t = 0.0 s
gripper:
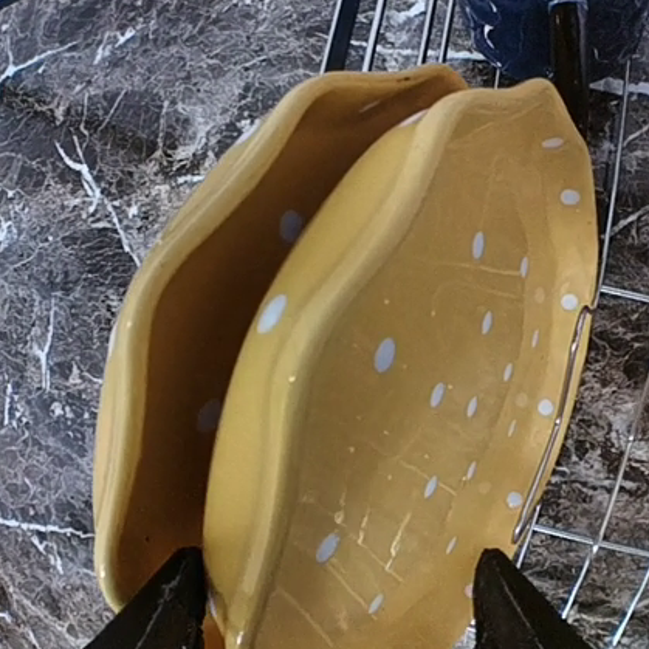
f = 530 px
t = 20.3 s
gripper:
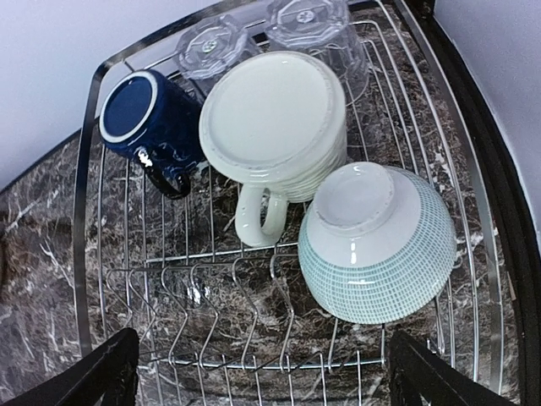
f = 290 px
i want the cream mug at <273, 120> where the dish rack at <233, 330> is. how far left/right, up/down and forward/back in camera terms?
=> Left 3.6 centimetres / down 17.9 centimetres / forward 9.6 centimetres
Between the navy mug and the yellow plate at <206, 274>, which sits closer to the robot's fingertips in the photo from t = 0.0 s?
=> The yellow plate
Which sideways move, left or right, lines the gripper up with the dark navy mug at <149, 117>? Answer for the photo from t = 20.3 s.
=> Left
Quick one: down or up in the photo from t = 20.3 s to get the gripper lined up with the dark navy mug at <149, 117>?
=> Up
